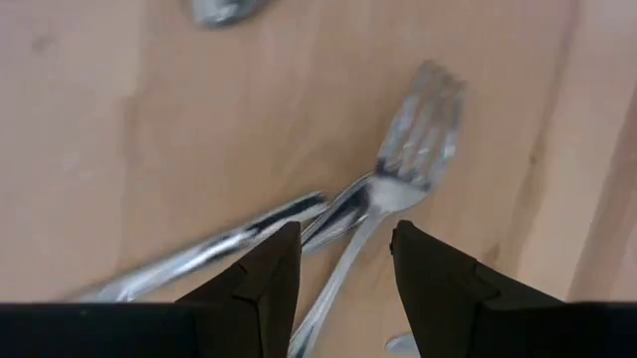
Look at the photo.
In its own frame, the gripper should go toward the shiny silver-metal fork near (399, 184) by 2.7 cm right and 0.1 cm up.
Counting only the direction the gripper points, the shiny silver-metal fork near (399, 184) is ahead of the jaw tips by 4.9 cm.
